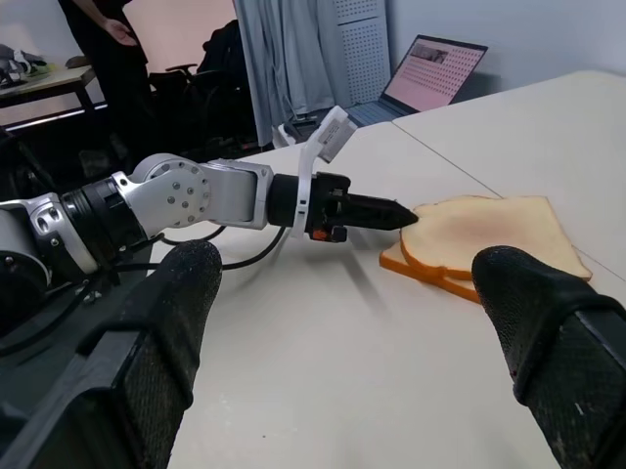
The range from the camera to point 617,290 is 0.279 m.
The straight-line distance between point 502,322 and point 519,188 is 0.373 m.
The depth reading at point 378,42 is 1.218 m.
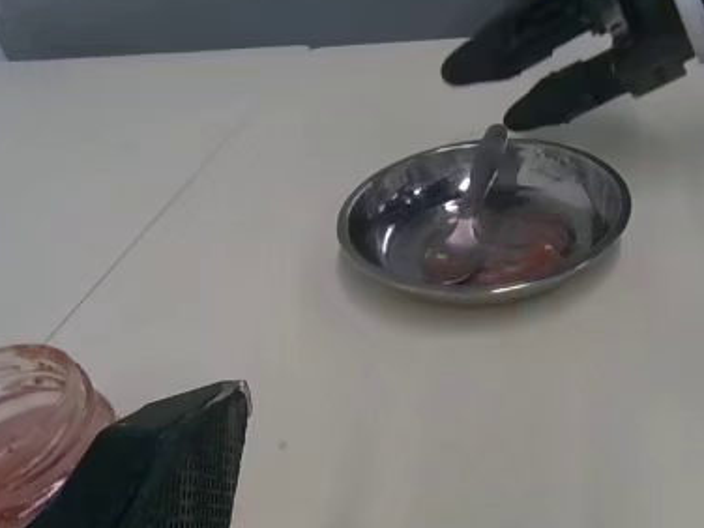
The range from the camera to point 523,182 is 0.380 m.
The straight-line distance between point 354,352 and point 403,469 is 0.070 m.
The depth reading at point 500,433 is 0.266 m.
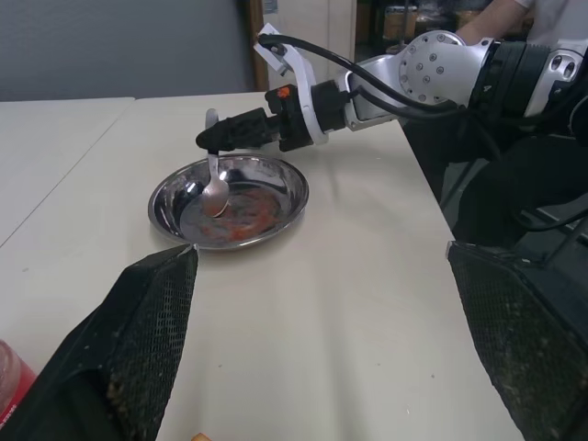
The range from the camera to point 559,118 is 0.275 m.
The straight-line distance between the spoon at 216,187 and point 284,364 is 0.184 m.
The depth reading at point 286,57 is 0.327 m.
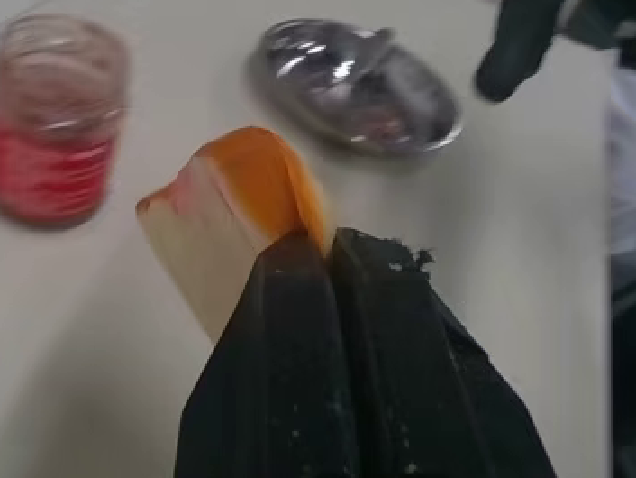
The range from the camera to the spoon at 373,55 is 0.491 m.
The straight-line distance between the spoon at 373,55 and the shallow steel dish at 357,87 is 0.029 m.
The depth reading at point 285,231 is 0.092 m.
